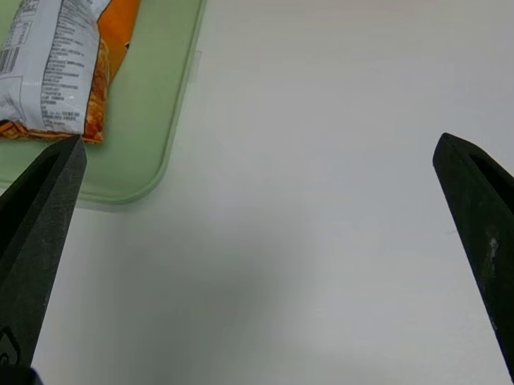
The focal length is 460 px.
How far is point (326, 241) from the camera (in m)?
0.292
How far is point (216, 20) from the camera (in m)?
0.375
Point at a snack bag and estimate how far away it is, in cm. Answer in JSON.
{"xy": [44, 94], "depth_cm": 28.3}
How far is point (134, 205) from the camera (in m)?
0.310
